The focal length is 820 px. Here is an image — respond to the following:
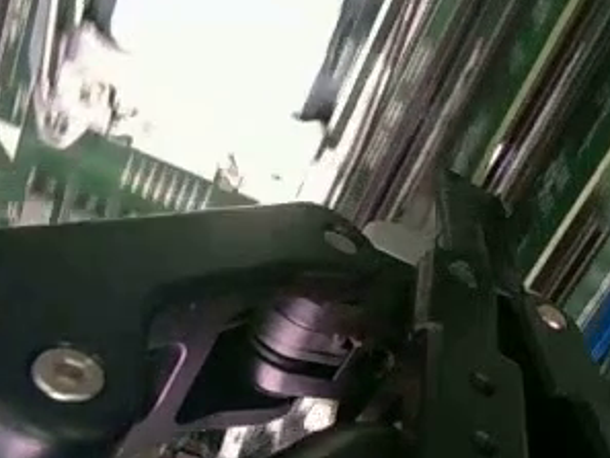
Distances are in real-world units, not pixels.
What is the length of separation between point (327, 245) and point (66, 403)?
0.05 metres

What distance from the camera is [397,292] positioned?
125 mm

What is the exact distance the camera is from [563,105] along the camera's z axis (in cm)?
17.8

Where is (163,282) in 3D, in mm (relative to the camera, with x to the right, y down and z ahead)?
(-16, 6, 94)

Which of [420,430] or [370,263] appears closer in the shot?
[420,430]

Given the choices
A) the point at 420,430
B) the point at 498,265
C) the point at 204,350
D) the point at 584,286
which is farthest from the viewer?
the point at 584,286

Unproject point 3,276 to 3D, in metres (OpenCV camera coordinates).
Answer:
(-0.030, 0.005, 0.085)

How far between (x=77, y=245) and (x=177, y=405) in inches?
0.93

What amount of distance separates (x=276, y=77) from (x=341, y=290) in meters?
0.08

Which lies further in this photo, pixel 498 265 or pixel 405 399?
pixel 498 265

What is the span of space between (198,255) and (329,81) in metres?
0.09

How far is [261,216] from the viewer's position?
0.380 feet

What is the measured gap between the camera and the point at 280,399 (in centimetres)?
11.2

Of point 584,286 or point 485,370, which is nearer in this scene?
point 485,370

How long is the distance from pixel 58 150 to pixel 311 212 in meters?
0.10

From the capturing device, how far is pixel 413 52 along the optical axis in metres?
0.18

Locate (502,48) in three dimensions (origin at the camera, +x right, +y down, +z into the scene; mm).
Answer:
(43, -39, 174)

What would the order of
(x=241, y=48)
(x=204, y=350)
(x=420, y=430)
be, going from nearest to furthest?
1. (x=420, y=430)
2. (x=204, y=350)
3. (x=241, y=48)

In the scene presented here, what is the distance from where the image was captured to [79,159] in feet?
0.66

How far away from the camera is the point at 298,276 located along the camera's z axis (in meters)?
0.11

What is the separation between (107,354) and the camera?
8.1 cm

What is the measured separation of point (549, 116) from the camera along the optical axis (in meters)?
0.18

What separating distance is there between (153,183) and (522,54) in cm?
9.1
